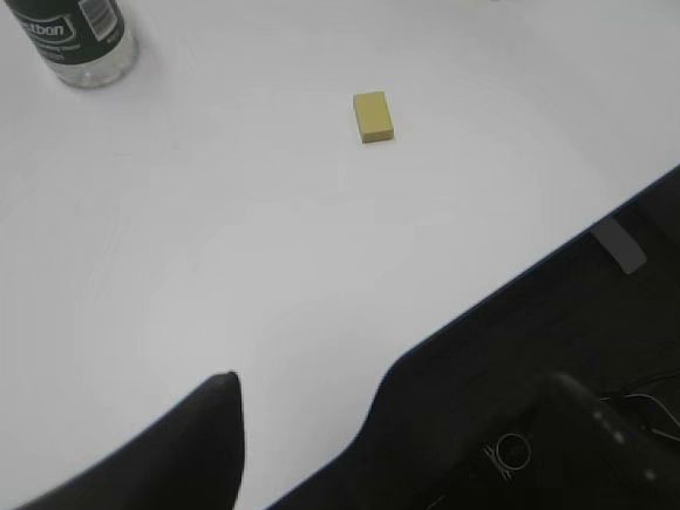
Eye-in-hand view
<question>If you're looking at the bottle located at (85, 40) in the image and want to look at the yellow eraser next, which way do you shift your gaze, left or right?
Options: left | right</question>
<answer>right</answer>
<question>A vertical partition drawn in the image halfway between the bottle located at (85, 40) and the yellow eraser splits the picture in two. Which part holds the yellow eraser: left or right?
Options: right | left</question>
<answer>right</answer>
